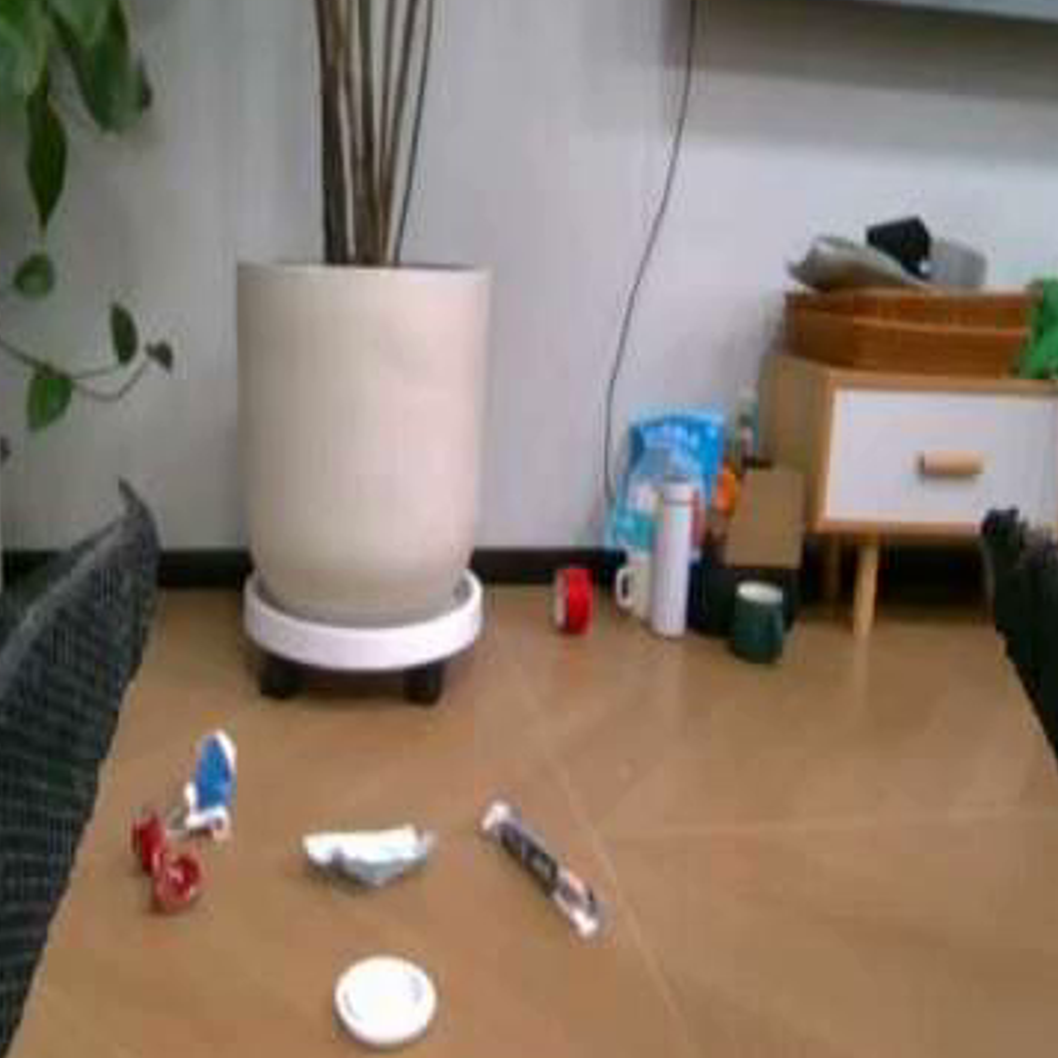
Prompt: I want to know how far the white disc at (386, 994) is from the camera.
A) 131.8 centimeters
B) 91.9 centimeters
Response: B) 91.9 centimeters

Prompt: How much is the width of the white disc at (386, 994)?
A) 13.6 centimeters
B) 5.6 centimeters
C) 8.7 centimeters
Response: C) 8.7 centimeters

